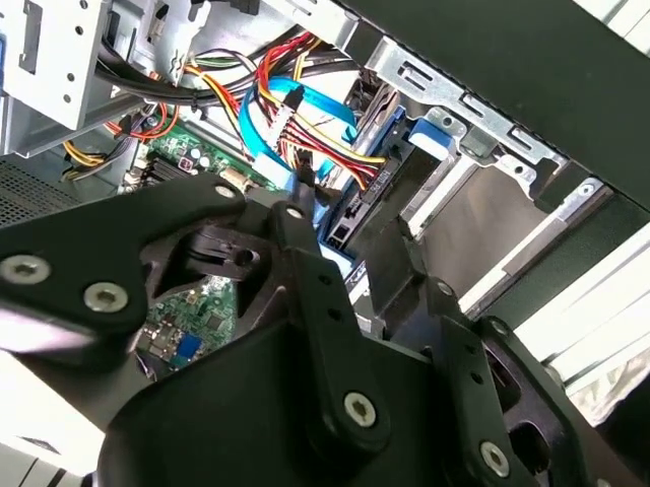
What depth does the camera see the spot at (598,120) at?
0.134 m
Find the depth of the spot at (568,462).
0.082 m
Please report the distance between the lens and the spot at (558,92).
0.132 m
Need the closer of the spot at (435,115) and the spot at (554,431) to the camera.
The spot at (554,431)
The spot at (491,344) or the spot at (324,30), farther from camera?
The spot at (324,30)
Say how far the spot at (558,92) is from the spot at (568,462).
0.111 m
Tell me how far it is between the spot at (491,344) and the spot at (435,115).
0.090 m
